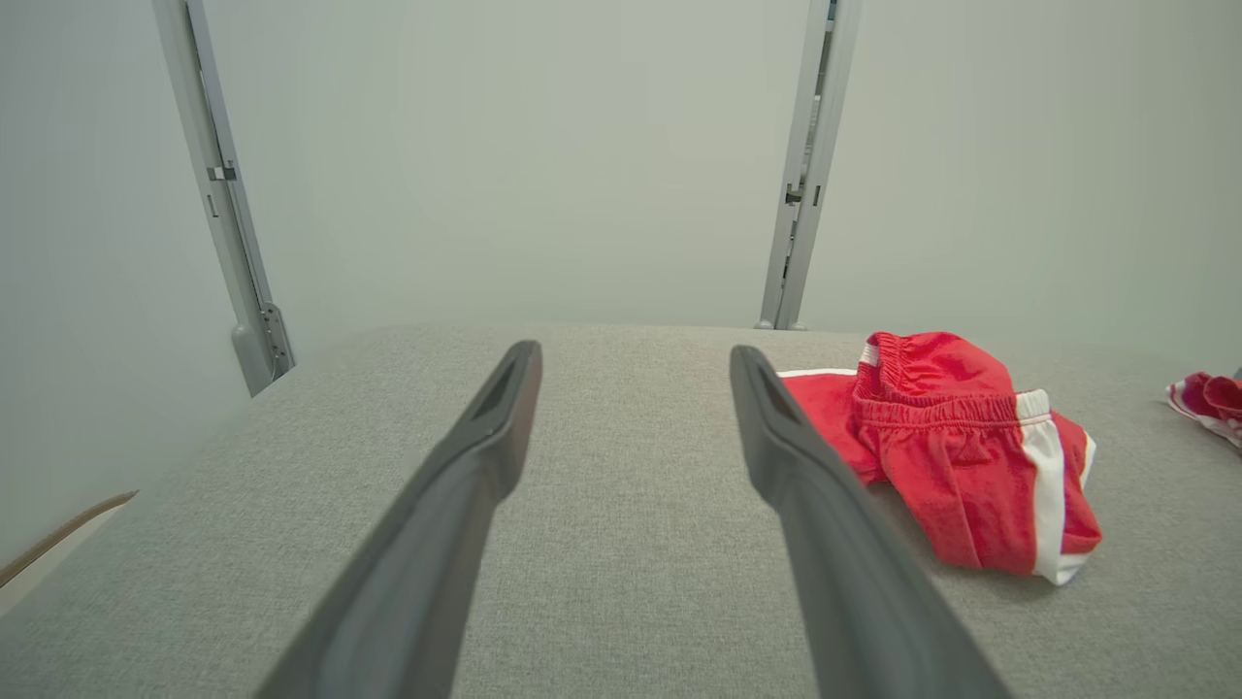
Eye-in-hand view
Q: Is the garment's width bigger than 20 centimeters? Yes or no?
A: No
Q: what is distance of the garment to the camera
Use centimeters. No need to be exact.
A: 26 centimeters
